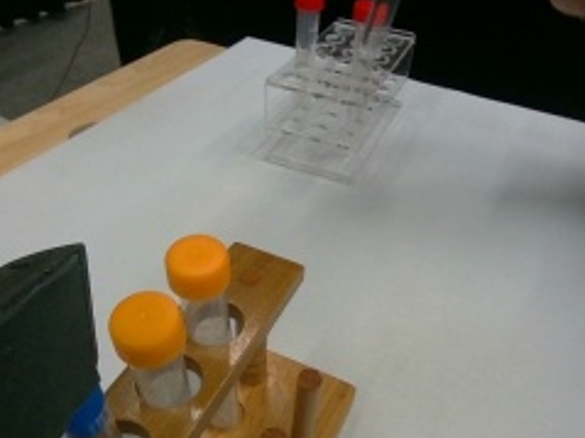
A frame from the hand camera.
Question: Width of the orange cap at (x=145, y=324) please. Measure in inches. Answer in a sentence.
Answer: The orange cap at (x=145, y=324) has a width of 0.8 in.

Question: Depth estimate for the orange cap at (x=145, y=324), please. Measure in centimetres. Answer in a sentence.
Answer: The estimated depth of the orange cap at (x=145, y=324) from the camera is 15.2 cm.

